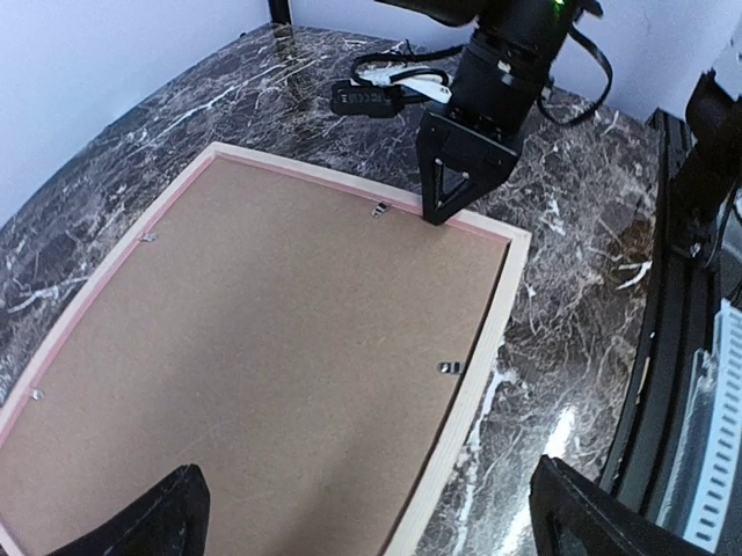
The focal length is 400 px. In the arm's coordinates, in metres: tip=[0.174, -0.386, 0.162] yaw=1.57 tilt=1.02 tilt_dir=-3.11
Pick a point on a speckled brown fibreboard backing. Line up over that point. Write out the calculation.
Speckled brown fibreboard backing: pixel (263, 344)
Going straight down, the gripper lands at: (382, 507)
Error right in the picture: about -0.083 m
Error up in the picture: about 0.114 m
Picture right, in the arm's axes = (cos(yaw), sin(yaw)) = (cos(1.57), sin(1.57)) = (0.001, 1.000)
Picture up, in the arm's axes = (-sin(yaw), cos(yaw)) = (-1.000, 0.001)
Move = error right * picture right + error up * picture up = -0.083 * (0.001, 1.000) + 0.114 * (-1.000, 0.001) = (-0.114, -0.083) m
Target = tip + move = (0.174, -0.386) + (-0.114, -0.083) = (0.060, -0.469) m
Length of the move = sqrt((-0.114)^2 + (-0.083)^2) = 0.141 m
Already lined up (within 0.02 m)? 0.141 >= 0.02, so no
